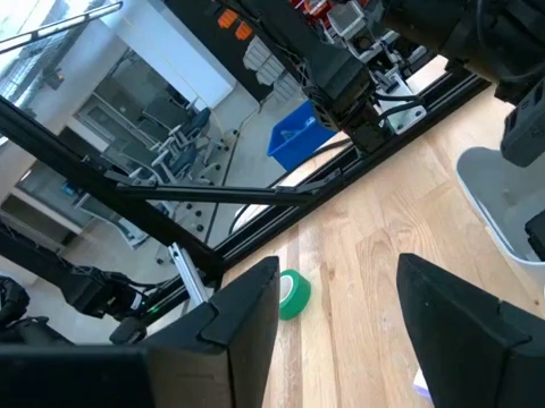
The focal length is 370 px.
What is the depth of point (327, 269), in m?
0.48
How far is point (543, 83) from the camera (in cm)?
21.7
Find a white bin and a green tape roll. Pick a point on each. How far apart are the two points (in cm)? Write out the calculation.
White bin: at (511, 192), depth ≈ 32.1 cm
Green tape roll: at (294, 285), depth ≈ 46.2 cm
Offset across the image ≈ 22.5 cm
Depth offset = 46.2 - 32.1 = 14.1 cm
Total distance = √(offset across the image² + depth offset²) = √(22.5² + 14.1²) = 26.6 cm
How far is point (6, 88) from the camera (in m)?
4.14
